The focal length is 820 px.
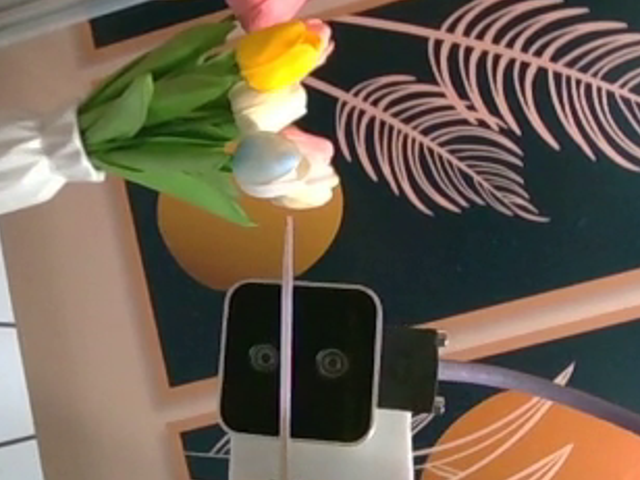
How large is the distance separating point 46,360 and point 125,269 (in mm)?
115

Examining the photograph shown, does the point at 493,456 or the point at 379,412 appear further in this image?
the point at 493,456

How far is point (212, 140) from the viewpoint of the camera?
0.443 m

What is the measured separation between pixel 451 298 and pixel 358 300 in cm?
55.6

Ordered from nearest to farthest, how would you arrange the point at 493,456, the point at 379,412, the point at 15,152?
the point at 379,412 → the point at 15,152 → the point at 493,456

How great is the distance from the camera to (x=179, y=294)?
78.6cm

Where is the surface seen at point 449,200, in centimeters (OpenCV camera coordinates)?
(12.1, -3.7, 77.8)

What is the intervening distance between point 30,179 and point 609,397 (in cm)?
53.2

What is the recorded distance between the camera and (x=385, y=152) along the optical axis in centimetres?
79.1

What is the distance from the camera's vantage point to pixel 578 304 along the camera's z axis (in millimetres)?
752

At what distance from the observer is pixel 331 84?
2.645ft

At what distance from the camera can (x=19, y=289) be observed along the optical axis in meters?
0.789

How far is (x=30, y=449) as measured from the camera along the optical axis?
69.7cm

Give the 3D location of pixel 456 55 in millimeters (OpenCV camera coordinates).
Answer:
(130, -178, 797)

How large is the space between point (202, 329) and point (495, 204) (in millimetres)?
298

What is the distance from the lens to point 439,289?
0.767 m

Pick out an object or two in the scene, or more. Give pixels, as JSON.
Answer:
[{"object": "thin card", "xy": [289, 348]}]
